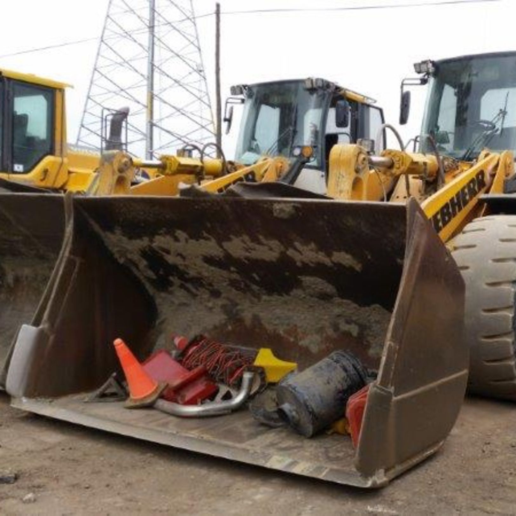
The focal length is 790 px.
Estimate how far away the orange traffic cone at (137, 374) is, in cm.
438.3
